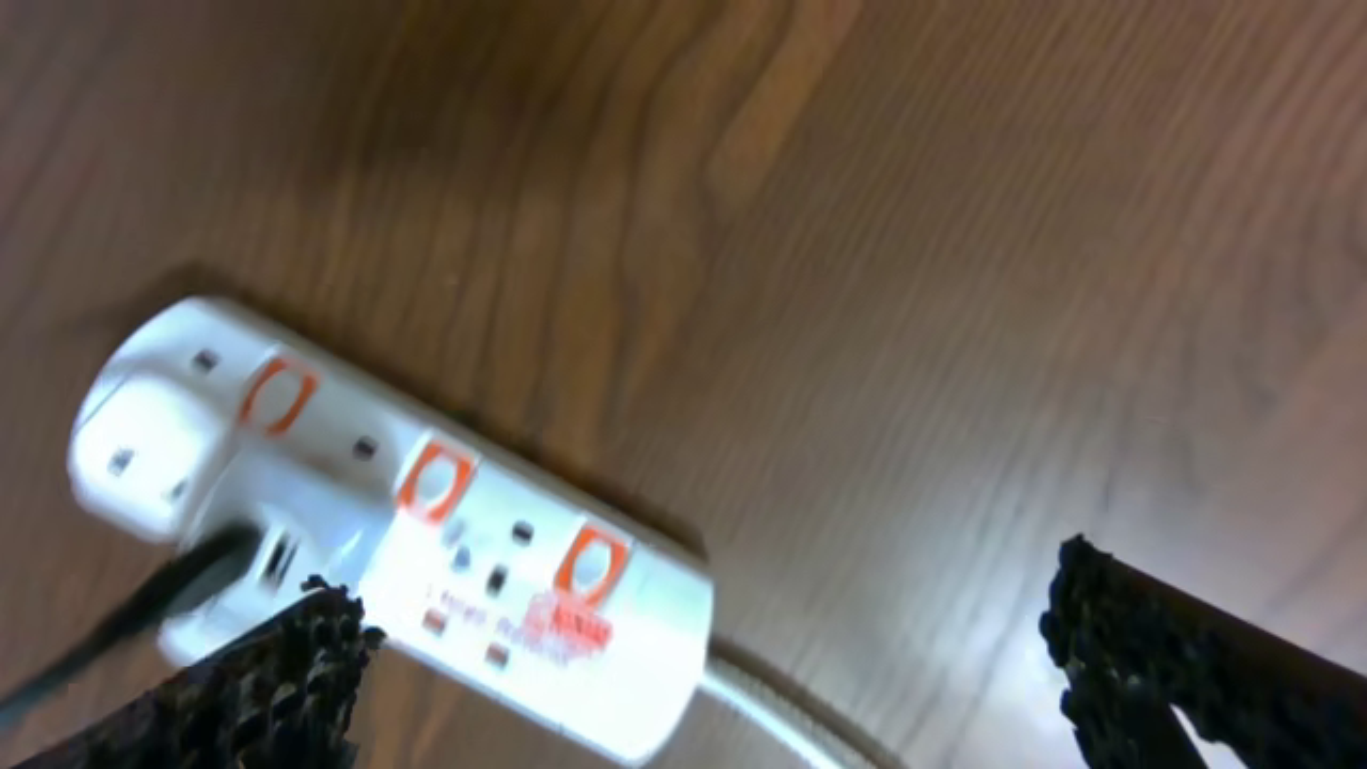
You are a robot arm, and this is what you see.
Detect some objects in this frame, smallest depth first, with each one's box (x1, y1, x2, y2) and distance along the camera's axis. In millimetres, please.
black power cord: [0, 523, 263, 731]; 160 mm
white plug adapter: [68, 370, 231, 543]; 201 mm
white power strip: [68, 299, 713, 765]; 211 mm

